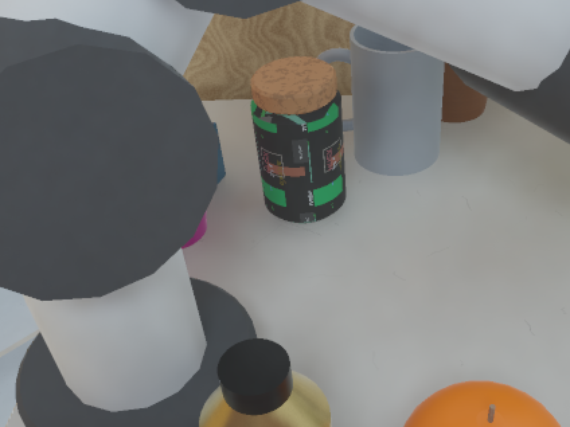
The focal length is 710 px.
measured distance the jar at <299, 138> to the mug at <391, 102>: 0.09 m
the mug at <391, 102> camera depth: 0.54 m
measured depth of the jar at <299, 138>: 0.49 m
